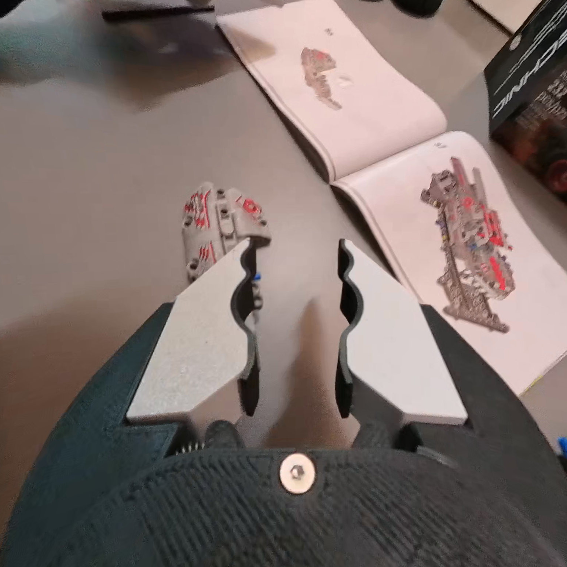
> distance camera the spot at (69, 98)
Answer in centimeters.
22 cm.
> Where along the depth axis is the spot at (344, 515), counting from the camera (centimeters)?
5 cm.
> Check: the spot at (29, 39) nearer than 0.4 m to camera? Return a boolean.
True
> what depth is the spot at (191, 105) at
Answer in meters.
0.23 m.
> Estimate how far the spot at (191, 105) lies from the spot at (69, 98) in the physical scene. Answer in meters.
0.09 m.
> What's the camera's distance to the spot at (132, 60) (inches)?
9 in.
